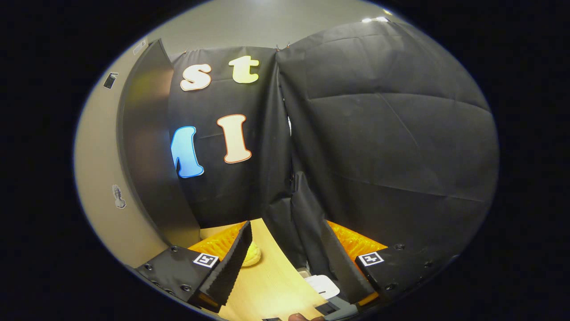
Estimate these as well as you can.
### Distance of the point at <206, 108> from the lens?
26.4 in

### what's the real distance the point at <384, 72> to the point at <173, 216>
35.3 in

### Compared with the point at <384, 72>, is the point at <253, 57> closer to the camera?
No

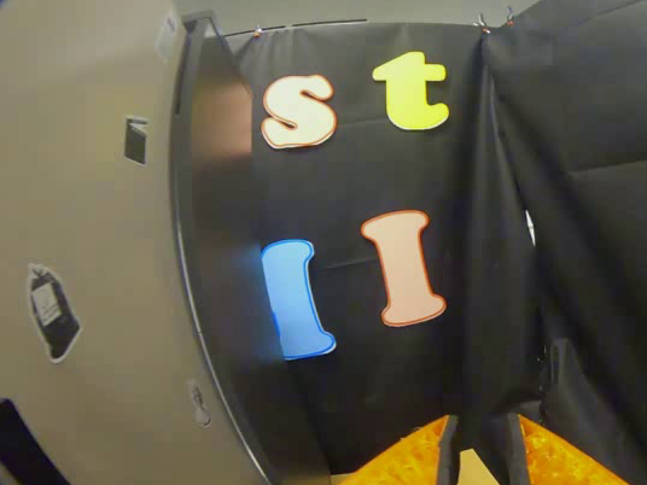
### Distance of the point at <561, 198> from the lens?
28.6 in

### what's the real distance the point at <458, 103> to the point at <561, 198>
18.3 in

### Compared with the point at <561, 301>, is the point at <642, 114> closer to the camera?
Yes

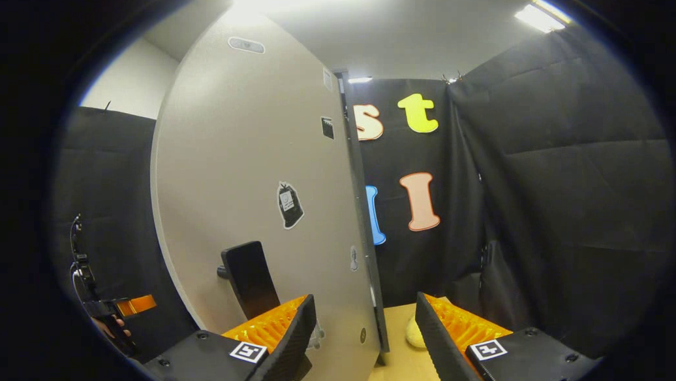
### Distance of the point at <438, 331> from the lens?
3.0 in

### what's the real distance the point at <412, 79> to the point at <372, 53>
14.5 in

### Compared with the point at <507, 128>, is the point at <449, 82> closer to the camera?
No

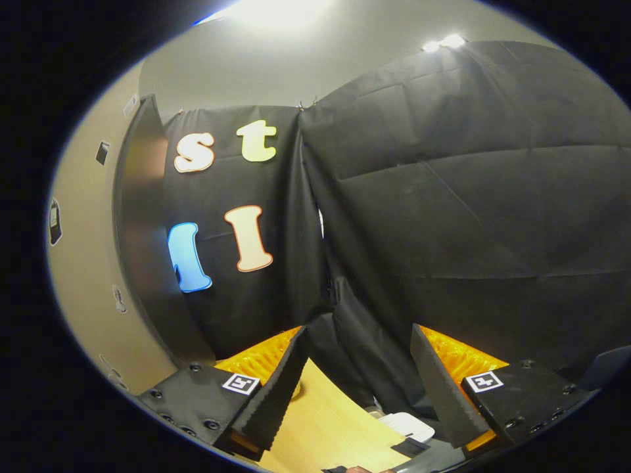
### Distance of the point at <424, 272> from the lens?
21.1 in

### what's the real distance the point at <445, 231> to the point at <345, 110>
27.8 in

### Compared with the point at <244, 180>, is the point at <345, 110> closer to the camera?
Yes

